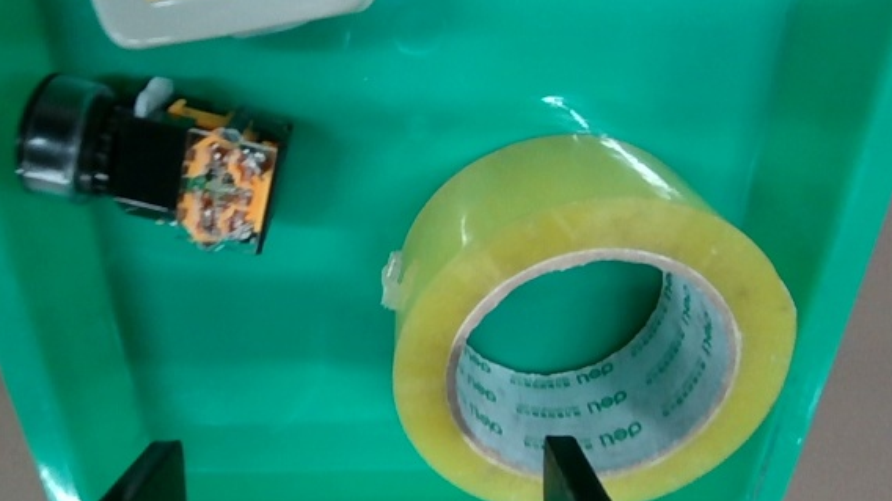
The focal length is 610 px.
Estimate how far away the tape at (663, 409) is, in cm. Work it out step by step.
Actual size: about 12.0 cm
Edge pixels: (424, 207), (718, 464)
Size in the image = sqrt((718 - 424)^2 + (464 - 207)^2) = 390 px
Depth = focal length * actual size / size in the image = 610 * 12.0 / 390 = 18.8 cm
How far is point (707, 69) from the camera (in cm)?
18.0
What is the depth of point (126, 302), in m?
0.21
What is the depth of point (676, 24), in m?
0.17
